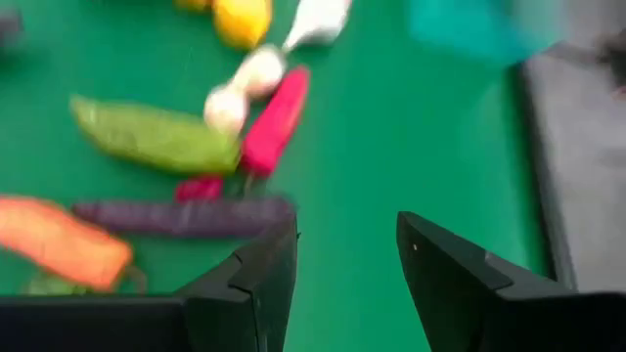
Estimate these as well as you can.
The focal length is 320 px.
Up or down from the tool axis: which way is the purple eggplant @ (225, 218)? down
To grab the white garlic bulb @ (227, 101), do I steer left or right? left
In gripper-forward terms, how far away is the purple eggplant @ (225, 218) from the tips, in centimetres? 12.2
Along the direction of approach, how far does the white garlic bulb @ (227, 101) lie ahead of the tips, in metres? 0.184
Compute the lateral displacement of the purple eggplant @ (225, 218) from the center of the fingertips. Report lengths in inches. left 3.0
